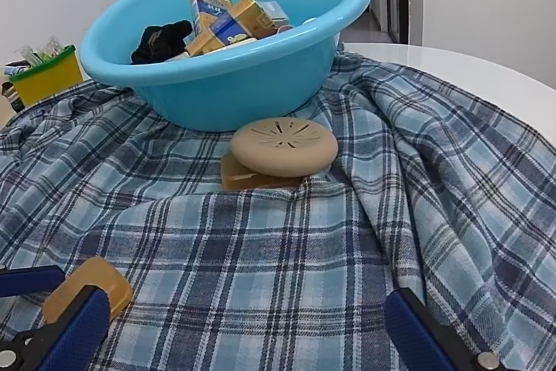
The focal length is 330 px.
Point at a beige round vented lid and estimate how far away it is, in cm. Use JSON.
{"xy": [286, 146], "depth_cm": 22.7}
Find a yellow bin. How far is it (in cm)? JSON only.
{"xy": [57, 74], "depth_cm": 50.3}
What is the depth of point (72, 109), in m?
0.44
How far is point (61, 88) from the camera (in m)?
0.52
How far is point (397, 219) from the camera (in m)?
0.19
